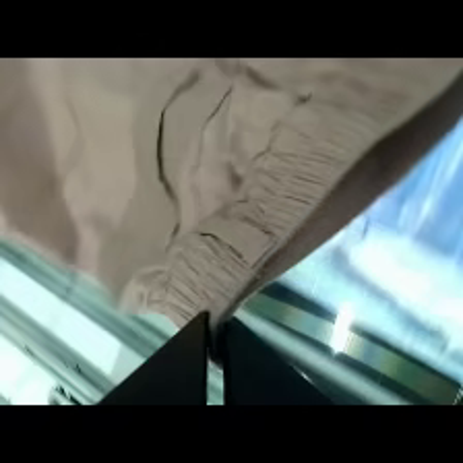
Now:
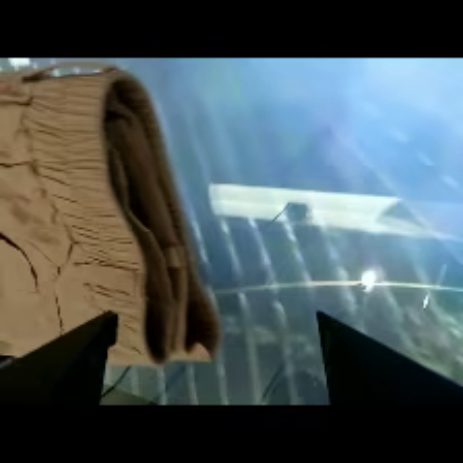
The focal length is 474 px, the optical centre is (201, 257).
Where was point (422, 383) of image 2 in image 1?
on the gripper
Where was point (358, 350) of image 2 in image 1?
on the gripper
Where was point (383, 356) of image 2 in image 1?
on the gripper
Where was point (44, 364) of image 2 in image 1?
on the gripper
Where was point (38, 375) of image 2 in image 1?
on the gripper
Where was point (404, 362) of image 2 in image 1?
on the gripper
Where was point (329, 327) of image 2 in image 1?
on the gripper
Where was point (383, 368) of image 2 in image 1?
on the gripper
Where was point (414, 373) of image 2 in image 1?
on the gripper
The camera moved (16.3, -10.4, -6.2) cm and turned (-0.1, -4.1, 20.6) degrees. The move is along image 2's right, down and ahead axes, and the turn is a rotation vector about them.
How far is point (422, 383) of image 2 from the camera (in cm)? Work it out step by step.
Match in image 1: it moves with the camera, so can't triangulate
Depth: about 11.2 cm
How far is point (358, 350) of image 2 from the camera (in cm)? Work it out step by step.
Match in image 1: it moves with the camera, so can't triangulate
Depth: about 13.3 cm
